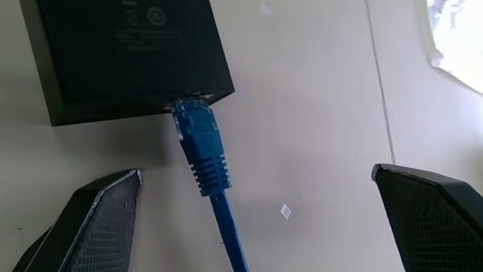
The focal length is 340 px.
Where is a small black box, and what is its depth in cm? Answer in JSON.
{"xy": [123, 32], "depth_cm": 9.5}
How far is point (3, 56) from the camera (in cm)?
9.5
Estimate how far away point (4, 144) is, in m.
0.091
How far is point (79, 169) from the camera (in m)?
0.100
